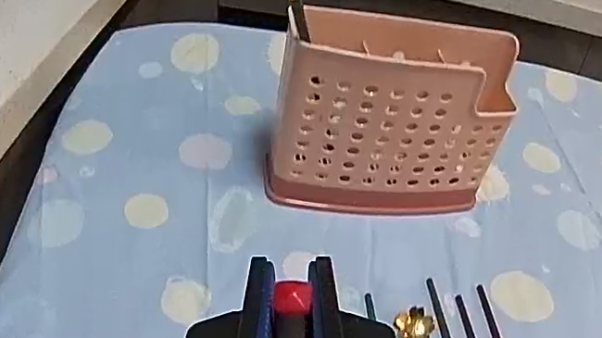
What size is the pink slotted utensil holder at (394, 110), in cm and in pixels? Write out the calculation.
Physical size ≈ 15.8 cm
Edge pixels: (380, 214), (407, 19)
Size in pixels = √((407 - 380)² + (214 - 19)²) = 197 px
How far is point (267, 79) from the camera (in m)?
0.58
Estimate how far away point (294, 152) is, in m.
0.43
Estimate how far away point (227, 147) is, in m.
0.49
